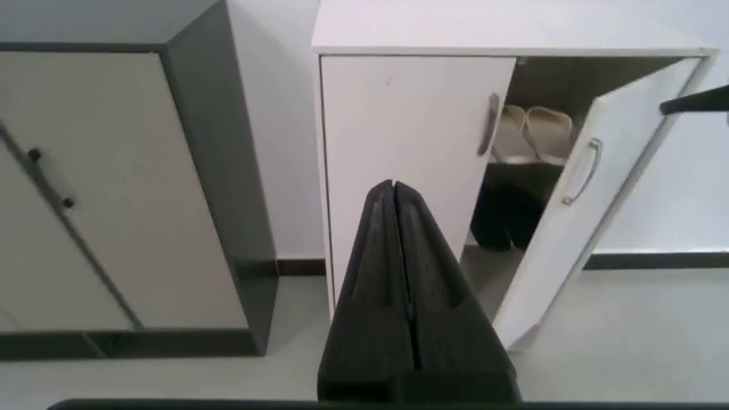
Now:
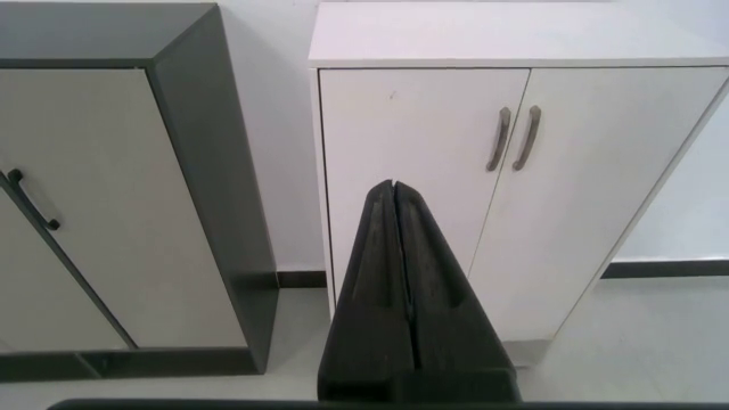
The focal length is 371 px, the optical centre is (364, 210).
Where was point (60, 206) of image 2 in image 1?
[74, 186]
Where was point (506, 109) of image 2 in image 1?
[494, 95]
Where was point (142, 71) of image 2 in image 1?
[157, 55]
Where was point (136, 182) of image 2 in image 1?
[147, 163]
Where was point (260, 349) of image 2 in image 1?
[261, 332]
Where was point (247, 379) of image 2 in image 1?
[248, 361]
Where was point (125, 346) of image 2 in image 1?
[132, 327]
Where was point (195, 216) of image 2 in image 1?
[202, 197]
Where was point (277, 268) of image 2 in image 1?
[277, 255]
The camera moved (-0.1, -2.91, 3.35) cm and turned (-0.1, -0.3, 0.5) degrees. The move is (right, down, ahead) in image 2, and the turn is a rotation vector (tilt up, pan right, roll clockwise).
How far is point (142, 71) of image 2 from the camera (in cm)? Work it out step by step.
Same point in image 1: (157, 55)
Lens distortion: small
Corrected for the turn = (157, 55) rotated by (0.1, 0.3, -0.5) degrees = (158, 56)
Shift in x = 158 - 142 = 16 px
Pixels from centre = 158 - 364 = -206 px
Depth = (focal length · move right - pixels from centre · move ahead) / shift = (371 · (-0.1) - (-206) · 3.35) / 16 = (-37.1 - (-690.1)) / 16 = 653 / 16 = 40.8 cm
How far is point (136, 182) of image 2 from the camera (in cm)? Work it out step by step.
Same point in image 1: (147, 163)
Lens distortion: small
Corrected for the turn = (147, 163) rotated by (0.1, 0.3, -0.5) degrees = (149, 164)
Shift in y = 164 - 182 = -18 px
Pixels from centre = 164 - 210 = -46 px
Depth = (focal length · move down - pixels from centre · move ahead) / shift = (371 · (-2.91) - (-46) · 3.35) / (-18) = (-1079.61 - (-154.1)) / (-18) = -925.51 / (-18) = 51.4 cm
